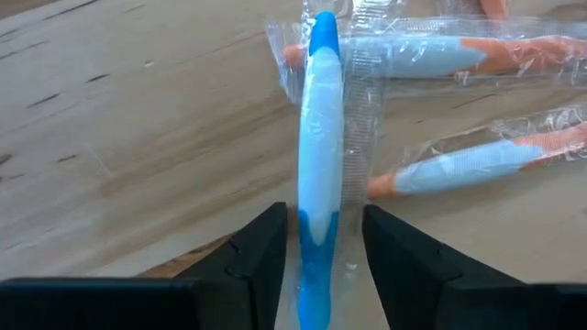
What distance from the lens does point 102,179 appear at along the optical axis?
0.311 feet

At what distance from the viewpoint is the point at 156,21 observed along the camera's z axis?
89 millimetres

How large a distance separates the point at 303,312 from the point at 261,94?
0.250 ft

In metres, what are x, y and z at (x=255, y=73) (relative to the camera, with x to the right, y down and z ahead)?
(-0.013, -0.031, 0.097)

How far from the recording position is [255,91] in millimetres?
98

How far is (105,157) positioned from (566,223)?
191 mm

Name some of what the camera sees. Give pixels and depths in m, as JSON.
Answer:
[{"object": "blue toothbrush", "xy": [319, 137], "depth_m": 0.089}]

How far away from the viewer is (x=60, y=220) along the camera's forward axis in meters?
0.095

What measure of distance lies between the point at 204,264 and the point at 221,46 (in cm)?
6.6

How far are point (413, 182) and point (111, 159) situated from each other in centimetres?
10.5

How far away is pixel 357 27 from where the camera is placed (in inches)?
3.88

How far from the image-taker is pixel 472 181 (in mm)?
114

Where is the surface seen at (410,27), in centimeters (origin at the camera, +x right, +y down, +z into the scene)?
(4.0, -4.8, 10.2)

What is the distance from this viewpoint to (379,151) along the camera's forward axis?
109 mm

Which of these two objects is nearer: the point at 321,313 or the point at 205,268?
the point at 205,268

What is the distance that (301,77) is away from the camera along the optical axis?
0.099m

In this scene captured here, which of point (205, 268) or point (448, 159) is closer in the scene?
point (205, 268)

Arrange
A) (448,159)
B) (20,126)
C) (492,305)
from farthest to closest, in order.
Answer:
(448,159) > (20,126) > (492,305)
